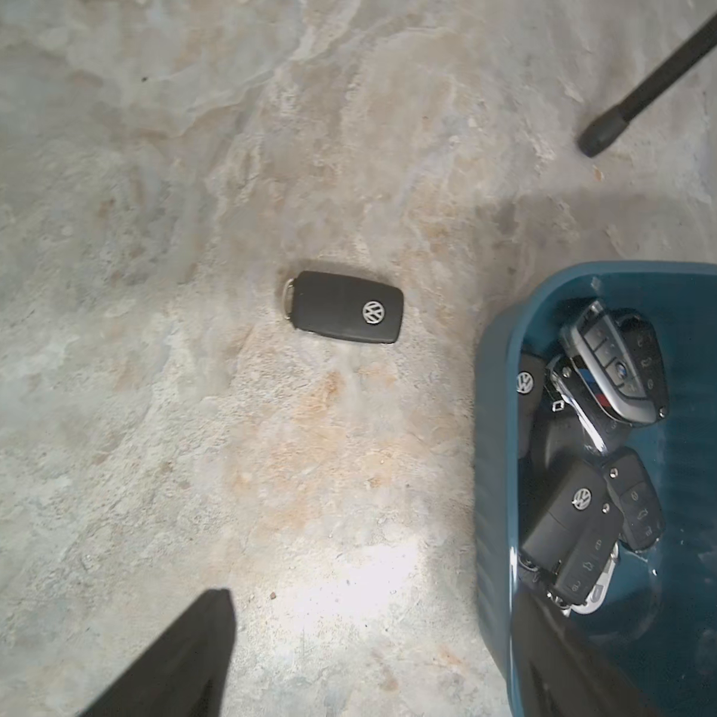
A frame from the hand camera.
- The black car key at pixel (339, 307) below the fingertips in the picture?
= no
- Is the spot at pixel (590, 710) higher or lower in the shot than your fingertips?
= lower
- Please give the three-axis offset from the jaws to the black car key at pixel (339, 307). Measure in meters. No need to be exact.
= left 0.02 / up 0.02 / forward 0.15
